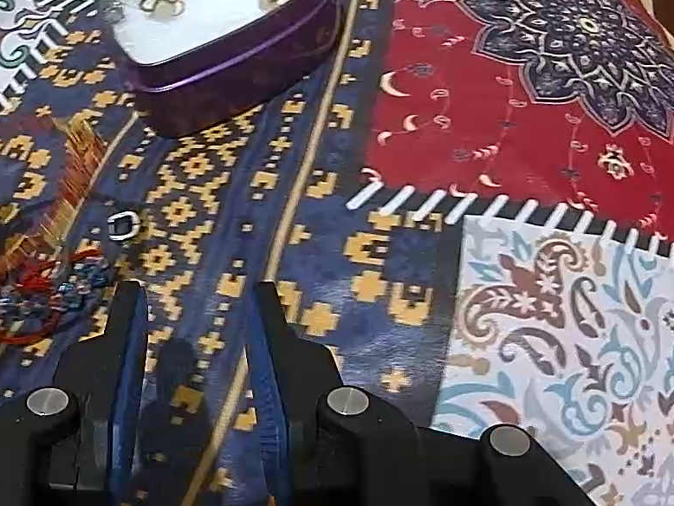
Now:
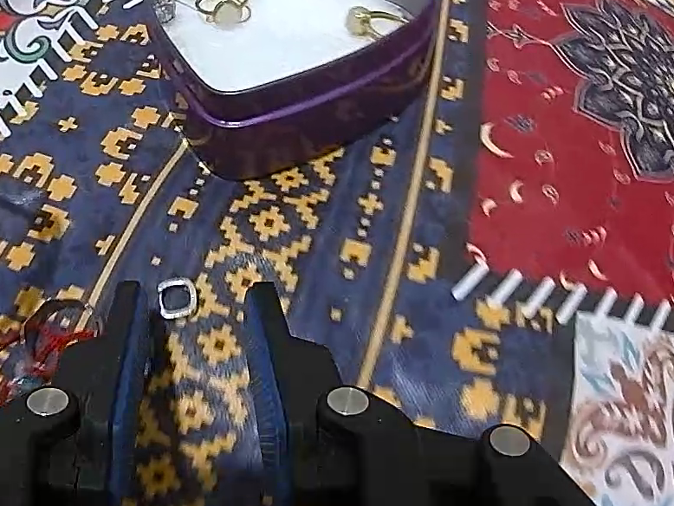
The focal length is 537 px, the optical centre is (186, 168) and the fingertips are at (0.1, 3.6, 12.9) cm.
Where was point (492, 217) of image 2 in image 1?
[386, 145]
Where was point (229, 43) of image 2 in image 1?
[166, 35]
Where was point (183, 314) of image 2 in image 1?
[127, 237]
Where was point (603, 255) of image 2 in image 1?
[495, 167]
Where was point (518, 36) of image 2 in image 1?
out of view
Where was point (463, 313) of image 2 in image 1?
[355, 220]
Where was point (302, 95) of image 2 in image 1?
[214, 62]
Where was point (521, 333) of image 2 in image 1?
[410, 233]
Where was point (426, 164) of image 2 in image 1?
[330, 108]
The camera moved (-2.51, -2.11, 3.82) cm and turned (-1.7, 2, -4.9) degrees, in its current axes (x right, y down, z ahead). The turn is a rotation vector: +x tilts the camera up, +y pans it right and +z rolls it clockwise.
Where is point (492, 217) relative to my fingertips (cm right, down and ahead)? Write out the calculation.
In image 1: (386, 145)
Lens distortion: too large to triangulate
Depth ≈ 13.3 cm
Right of the camera ≈ 8.6 cm
Down from the camera ≈ 1.4 cm
Offset = (right, down, depth) − fingertips = (8.6, 1.4, 13.3) − (0.1, 3.6, 12.9) = (8.5, -2.2, 0.4) cm
Would closing now pinch that exact spot? no
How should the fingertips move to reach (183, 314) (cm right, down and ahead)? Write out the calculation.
In image 1: (127, 237)
Lens distortion: small
With the camera's turn undone = (127, 237) rotated by (1.7, -2, 4.9) degrees = (103, 215)
Disparity in y = 215 − 314 = -99 px
Pixels from centre = 215 − 168 = 47 px
Depth = (focal length × move down − pixels from centre × move ahead) ÷ disparity = (537 × (-2.11) − 47 × 3.82) ÷ (-99) = (-1133.07 − 179.54) ÷ (-99) = -1312.61 ÷ (-99) = 13.3 cm
Right of the camera = (x − centre x) × depth ÷ focal length = (183 − 186) × 13.3 ÷ 537 = -0.1 cm
Down from the camera = (y − centre y) × depth ÷ focal length = (314 − 168) × 13.3 ÷ 537 = 3.6 cm
Offset = (right, down, depth) − fingertips = (-0.1, 3.6, 13.3) − (0.1, 3.6, 12.9) = (-0.2, 0.0, 0.4) cm
Would closing now pinch that exact spot? yes
